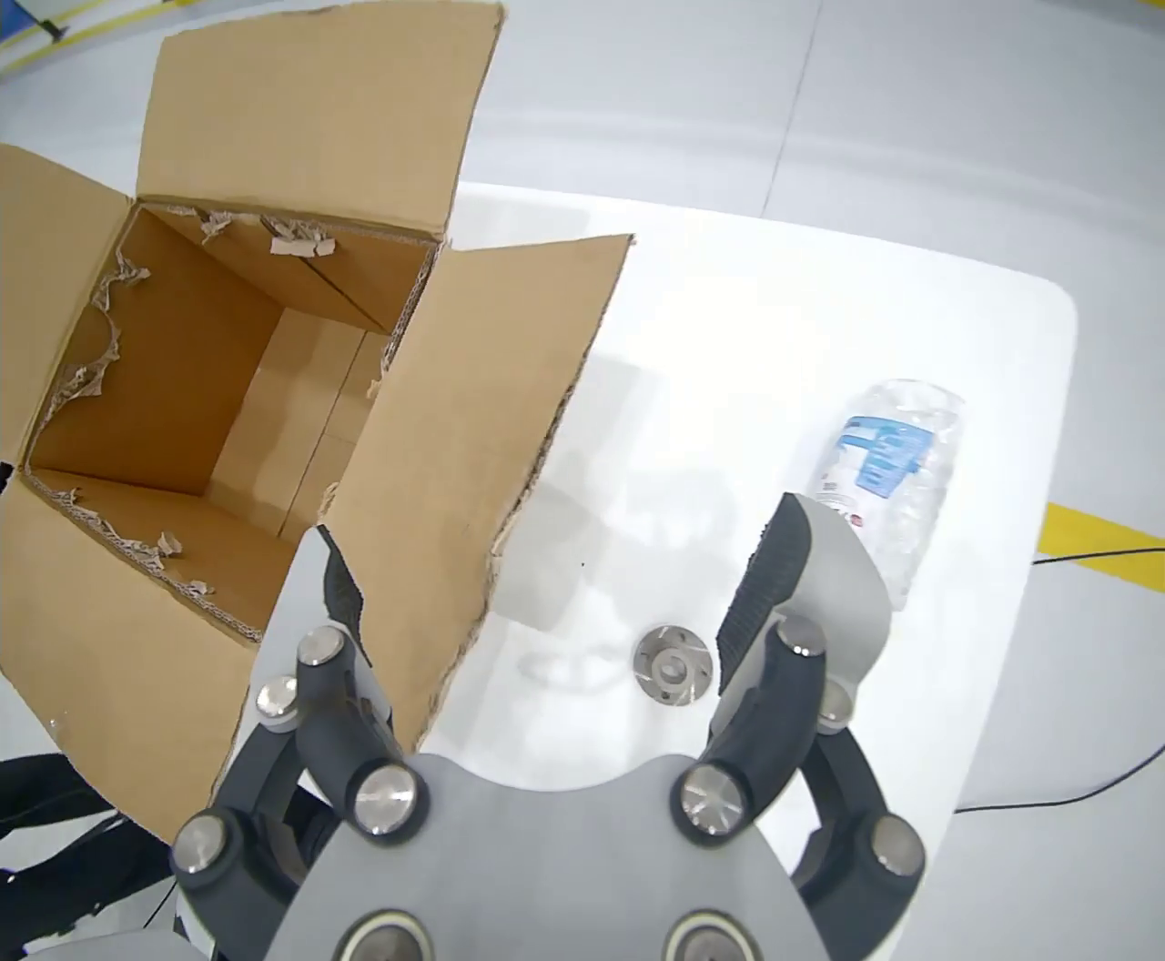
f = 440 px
> open gripper how much for the small round metal flange?
around 2.2 inches
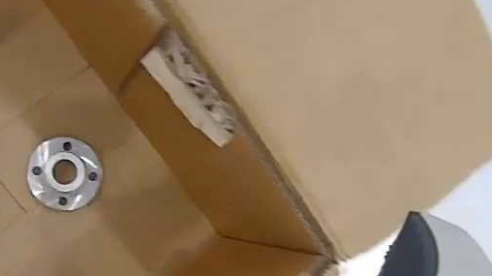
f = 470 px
> open gripper how much for the metal flange disc?
around 2.2 inches
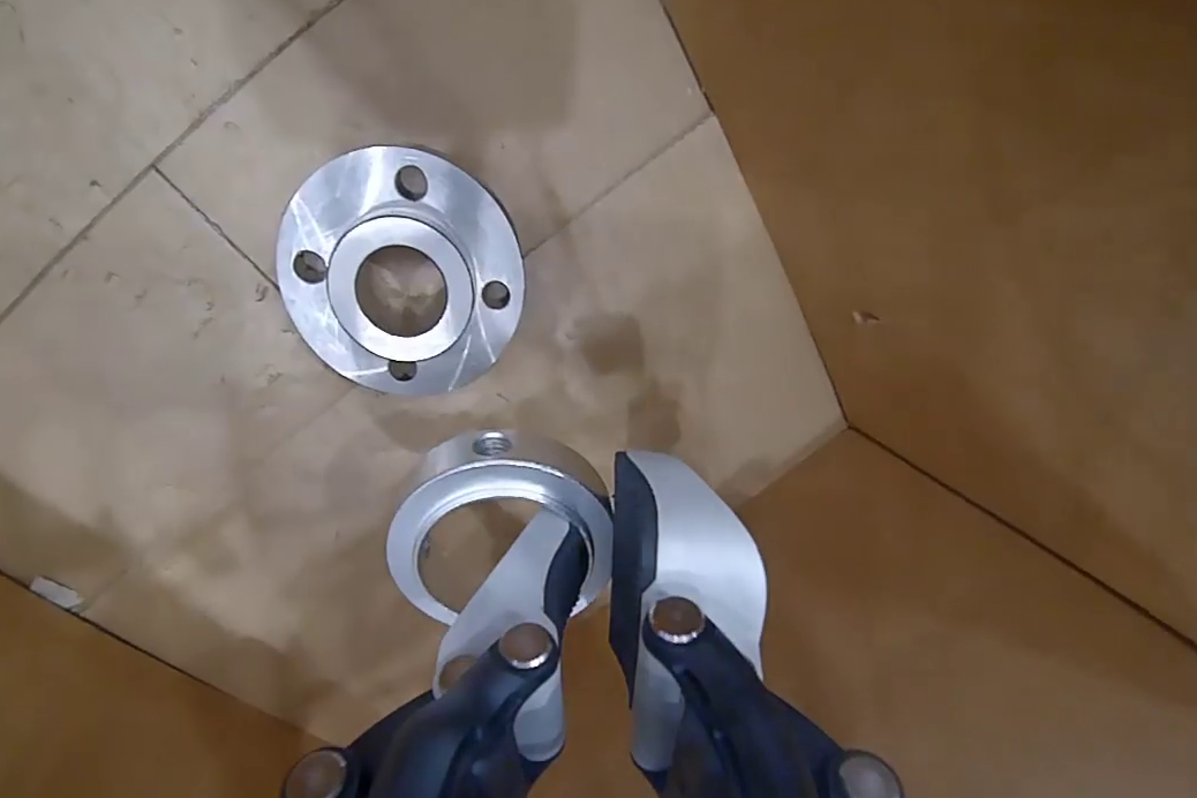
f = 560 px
> open gripper how much for the metal flange?
around 2.1 inches
